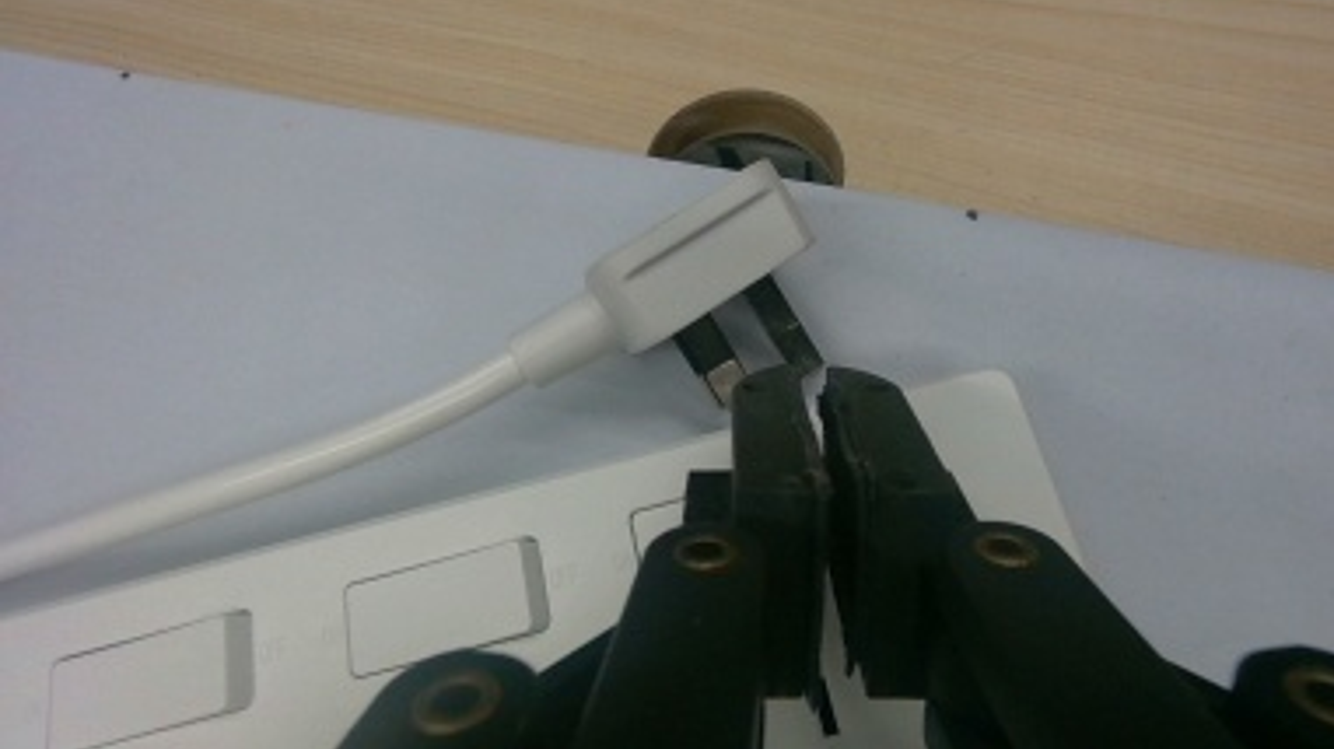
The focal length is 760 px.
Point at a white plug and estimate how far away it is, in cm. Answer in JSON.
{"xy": [702, 264], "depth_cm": 11.9}
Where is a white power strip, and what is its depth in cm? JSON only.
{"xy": [435, 607], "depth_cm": 11.1}
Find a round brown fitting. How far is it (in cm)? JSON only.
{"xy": [747, 134], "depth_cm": 19.4}
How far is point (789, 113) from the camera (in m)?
0.195
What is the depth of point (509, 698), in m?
0.057
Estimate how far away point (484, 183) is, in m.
0.166
